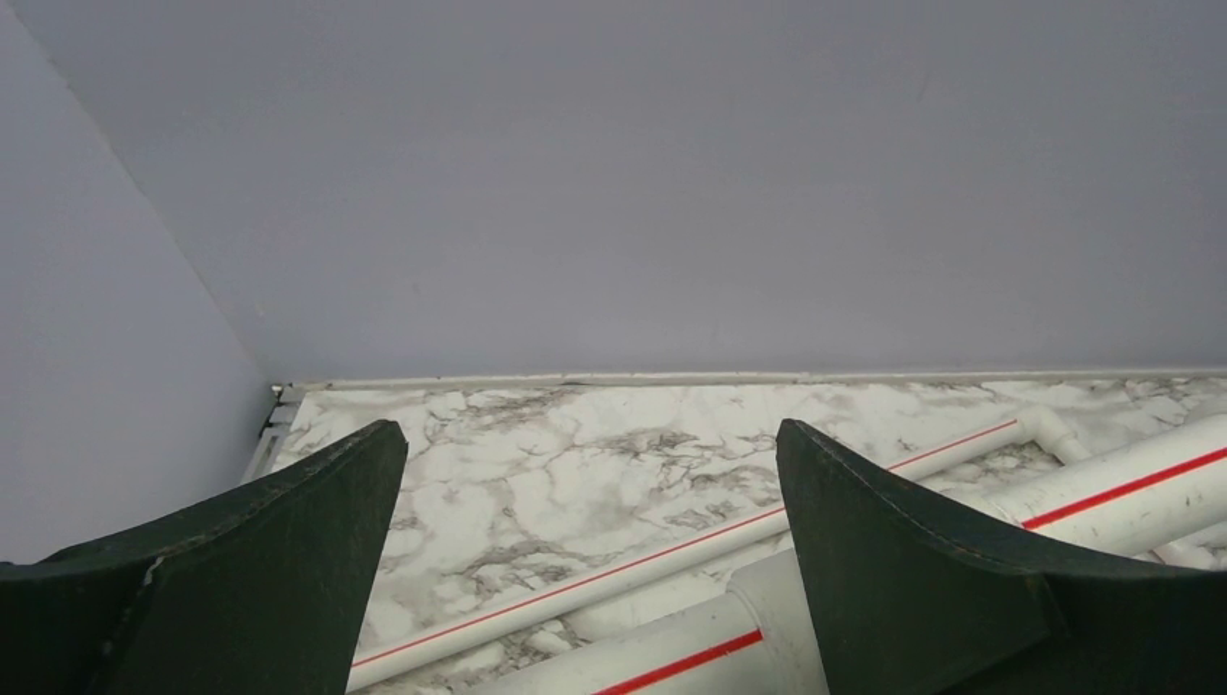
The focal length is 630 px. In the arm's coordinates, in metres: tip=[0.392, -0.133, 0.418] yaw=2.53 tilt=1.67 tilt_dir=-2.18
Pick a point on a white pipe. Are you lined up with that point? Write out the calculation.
White pipe: pixel (517, 614)
Where the gripper would land if it went straight down: below the image
Error right in the image ≈ -0.077 m
Error up in the image ≈ 0.122 m
Image right, in the arm's axes = (cos(yaw), sin(yaw)) = (cos(2.53), sin(2.53)) = (-0.819, 0.574)
Image up, in the arm's axes = (-sin(yaw), cos(yaw)) = (-0.574, -0.819)
Move = error right × image right + error up × image up = -0.077 × (-0.819, 0.574) + 0.122 × (-0.574, -0.819) = (-0.007, -0.144) m
New position = tip + move = (0.392, -0.133) + (-0.007, -0.144) = (0.385, -0.277) m
Distance to move = √((-0.007)² + (-0.144)²) = 0.144 m
Lined up (within 0.02 m)? 0.144 ≥ 0.02, so no
